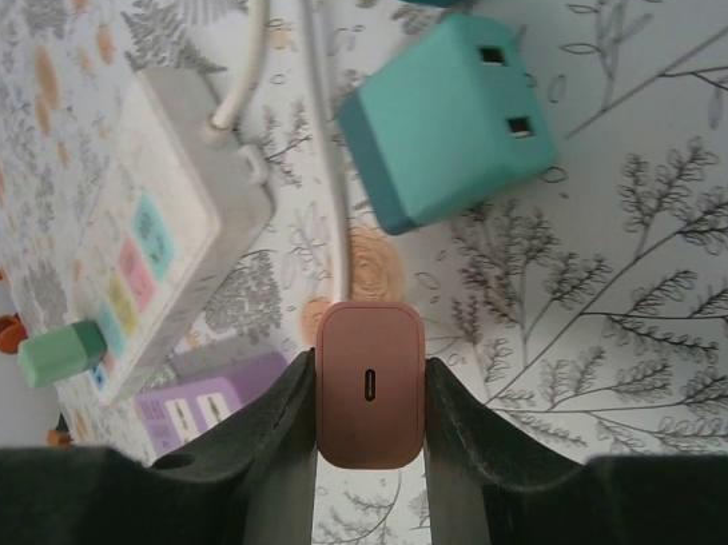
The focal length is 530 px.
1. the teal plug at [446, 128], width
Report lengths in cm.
4.9 cm.
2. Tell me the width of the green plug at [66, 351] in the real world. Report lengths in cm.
3.4 cm.
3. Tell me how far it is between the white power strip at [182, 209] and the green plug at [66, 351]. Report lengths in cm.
19.2 cm.
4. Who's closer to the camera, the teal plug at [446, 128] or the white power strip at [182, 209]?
The teal plug.
